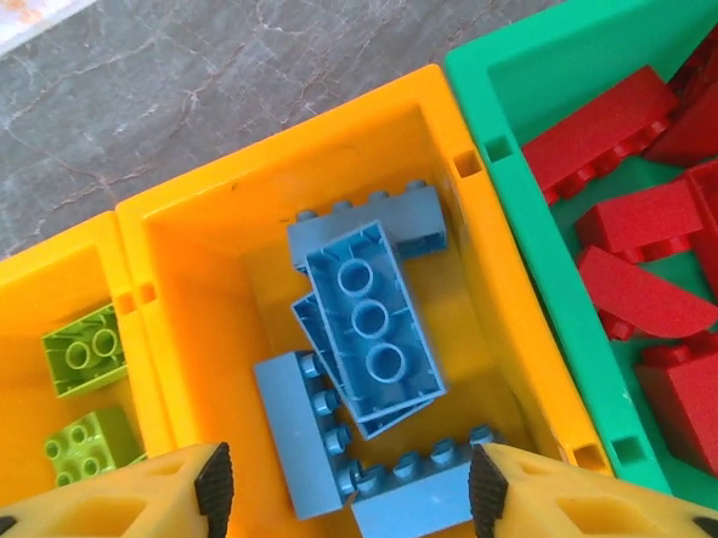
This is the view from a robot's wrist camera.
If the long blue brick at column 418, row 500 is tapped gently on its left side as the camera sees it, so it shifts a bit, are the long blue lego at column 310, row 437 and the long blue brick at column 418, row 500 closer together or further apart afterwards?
Further apart.
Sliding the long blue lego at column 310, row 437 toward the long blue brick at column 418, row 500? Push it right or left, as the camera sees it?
Right.
